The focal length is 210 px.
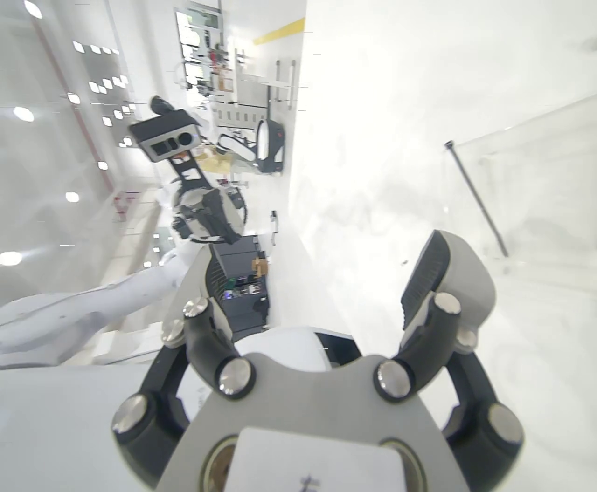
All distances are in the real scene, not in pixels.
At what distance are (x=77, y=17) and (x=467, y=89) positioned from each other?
26.206 feet

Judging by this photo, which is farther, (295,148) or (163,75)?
(163,75)

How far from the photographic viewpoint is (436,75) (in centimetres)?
19.6

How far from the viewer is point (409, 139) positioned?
0.746 feet

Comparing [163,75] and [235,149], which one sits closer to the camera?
[235,149]

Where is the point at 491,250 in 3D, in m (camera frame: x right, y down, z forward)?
(0.140, 0.016, 0.165)

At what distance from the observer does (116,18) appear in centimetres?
446.0

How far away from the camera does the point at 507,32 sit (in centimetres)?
14.6

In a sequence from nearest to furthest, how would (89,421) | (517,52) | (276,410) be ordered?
1. (276,410)
2. (517,52)
3. (89,421)

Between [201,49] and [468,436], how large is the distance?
7031 mm

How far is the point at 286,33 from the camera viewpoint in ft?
7.71

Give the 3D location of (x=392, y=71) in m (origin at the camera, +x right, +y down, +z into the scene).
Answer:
(0.089, -0.185, 0.243)

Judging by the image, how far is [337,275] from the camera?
40.8cm

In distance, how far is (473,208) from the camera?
0.576 ft

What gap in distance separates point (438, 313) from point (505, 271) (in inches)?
5.38

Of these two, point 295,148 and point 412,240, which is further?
point 295,148

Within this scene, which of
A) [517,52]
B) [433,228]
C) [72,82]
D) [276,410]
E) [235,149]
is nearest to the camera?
[276,410]

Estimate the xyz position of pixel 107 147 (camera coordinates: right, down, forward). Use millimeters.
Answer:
(-5364, -2111, 5328)

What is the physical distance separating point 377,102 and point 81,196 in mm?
7040

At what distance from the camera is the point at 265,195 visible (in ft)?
13.83

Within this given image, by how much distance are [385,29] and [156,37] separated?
7274mm

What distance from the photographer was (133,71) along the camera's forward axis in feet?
16.04

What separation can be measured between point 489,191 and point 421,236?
0.07 meters
